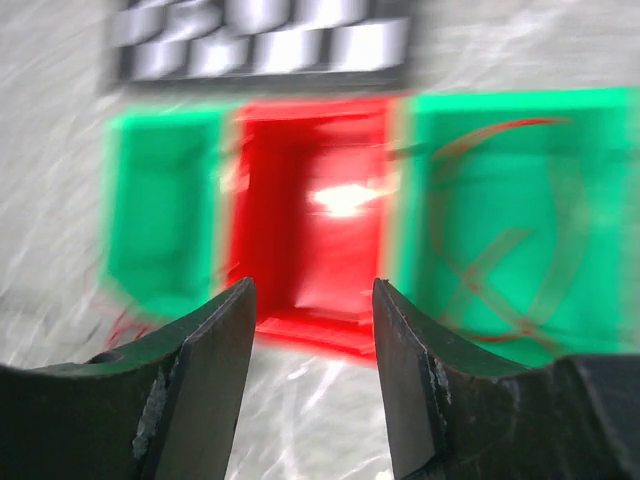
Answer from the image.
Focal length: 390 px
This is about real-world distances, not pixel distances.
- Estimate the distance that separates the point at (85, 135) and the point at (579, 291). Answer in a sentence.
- They're about 49.7 centimetres apart.
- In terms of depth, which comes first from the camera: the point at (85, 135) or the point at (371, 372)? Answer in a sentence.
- The point at (371, 372) is in front.
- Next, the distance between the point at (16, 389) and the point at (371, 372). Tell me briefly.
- Approximately 29.7 centimetres.
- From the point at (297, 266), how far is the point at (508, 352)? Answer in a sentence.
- They're about 17.5 centimetres apart.
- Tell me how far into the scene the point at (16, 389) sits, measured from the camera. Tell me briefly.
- Depth: 4.0 centimetres.
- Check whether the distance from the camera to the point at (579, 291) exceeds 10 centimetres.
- Yes.
